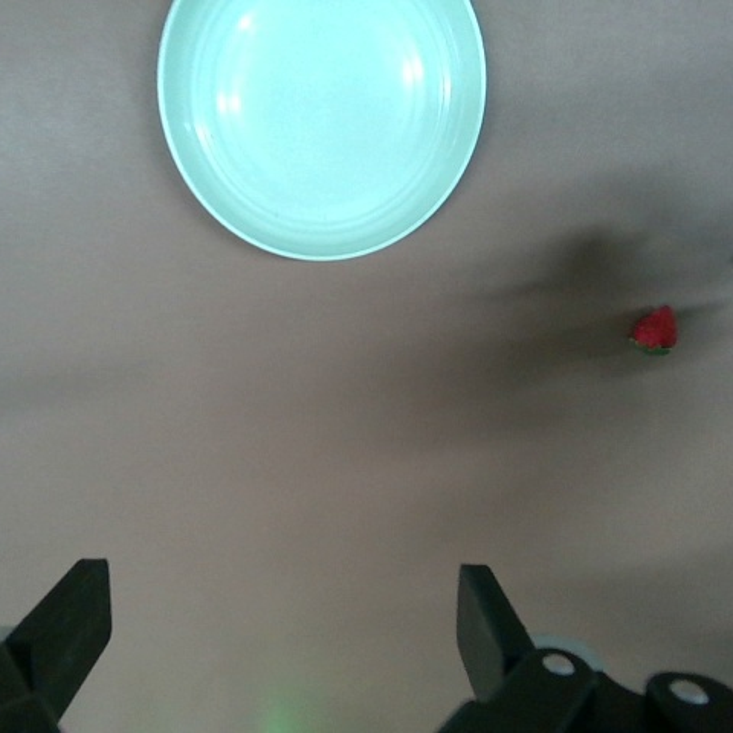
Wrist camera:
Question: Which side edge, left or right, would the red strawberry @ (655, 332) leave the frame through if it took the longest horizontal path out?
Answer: left

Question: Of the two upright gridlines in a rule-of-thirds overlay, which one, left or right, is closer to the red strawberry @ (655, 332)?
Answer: right

